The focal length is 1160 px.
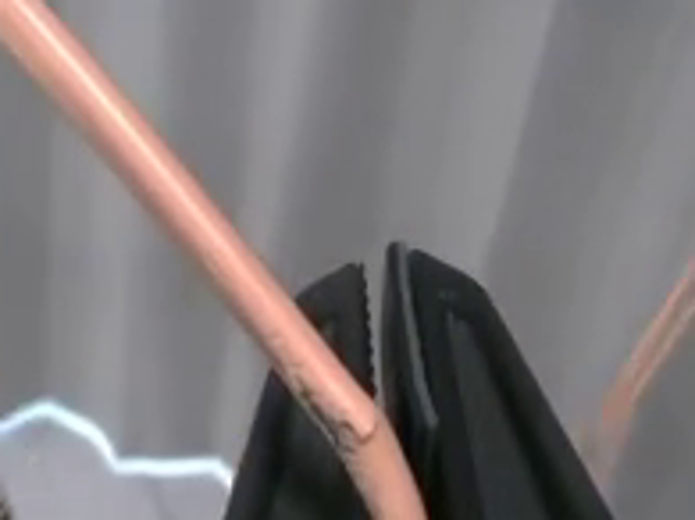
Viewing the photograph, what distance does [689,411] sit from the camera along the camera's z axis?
129.1 cm

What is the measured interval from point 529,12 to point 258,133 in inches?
12.80

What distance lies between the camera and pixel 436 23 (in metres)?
1.162

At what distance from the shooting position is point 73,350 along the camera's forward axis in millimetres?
1514

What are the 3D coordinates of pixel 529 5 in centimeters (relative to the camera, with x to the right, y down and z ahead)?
(17.2, -24.3, 112.8)

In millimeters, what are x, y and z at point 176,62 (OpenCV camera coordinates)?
(-188, -214, 1256)

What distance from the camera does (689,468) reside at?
1.331 metres

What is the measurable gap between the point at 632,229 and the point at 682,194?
6.6 centimetres

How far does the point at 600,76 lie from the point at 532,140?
0.094 meters

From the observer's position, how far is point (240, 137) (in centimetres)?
128.5

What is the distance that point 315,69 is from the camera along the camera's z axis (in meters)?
1.216

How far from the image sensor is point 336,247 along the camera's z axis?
131.2 centimetres

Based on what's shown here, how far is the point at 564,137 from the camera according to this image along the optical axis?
3.887 ft

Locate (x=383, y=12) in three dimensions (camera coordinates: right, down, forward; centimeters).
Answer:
(3.4, -24.6, 116.8)

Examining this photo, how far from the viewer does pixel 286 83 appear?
48.63 inches
